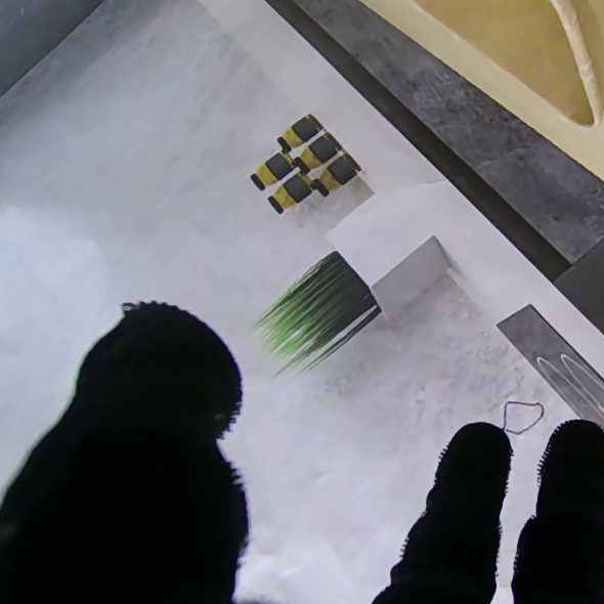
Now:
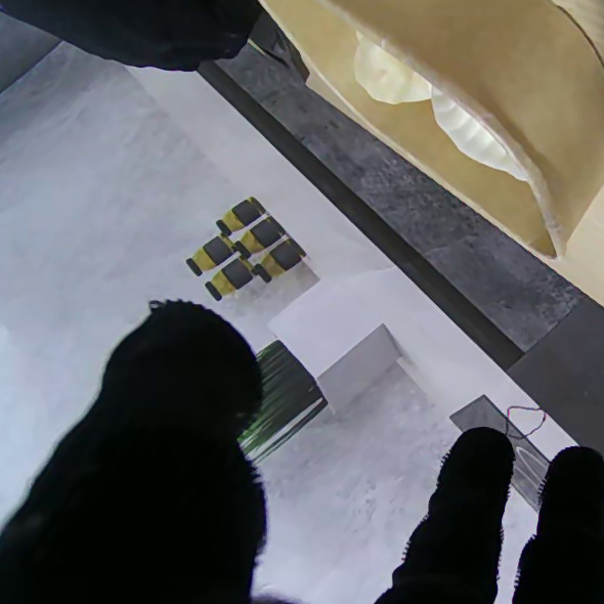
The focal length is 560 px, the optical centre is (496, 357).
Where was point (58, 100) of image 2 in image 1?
[133, 26]
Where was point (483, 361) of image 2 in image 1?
[530, 272]
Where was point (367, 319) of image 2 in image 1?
[418, 232]
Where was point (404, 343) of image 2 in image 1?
[454, 254]
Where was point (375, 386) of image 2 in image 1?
[425, 295]
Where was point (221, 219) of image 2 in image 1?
[282, 136]
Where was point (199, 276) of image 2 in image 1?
[262, 191]
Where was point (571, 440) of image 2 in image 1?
out of view
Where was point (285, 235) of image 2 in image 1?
[341, 151]
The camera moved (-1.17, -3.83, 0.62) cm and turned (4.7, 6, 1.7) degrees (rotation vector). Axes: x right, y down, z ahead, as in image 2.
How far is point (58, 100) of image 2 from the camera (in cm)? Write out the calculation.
In image 1: (133, 26)
Lens distortion: too large to triangulate
Depth by eye ≈ 73.1 cm
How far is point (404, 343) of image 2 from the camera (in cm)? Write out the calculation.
In image 1: (454, 254)
Lens distortion: small
Corrected for the turn = (454, 254) rotated by (-4.7, -6, -1.7) degrees = (393, 302)
Shift in y = 302 - 343 = -41 px
Pixels from centre = 302 - 357 = -55 px
Depth = (focal length * move down - pixels from centre * move ahead) / shift = (560 * (-3.83) - (-55) * 0.62) / (-41) = (-2144.8 - (-34.1)) / (-41) = -2110.7 / (-41) = 51.5 cm
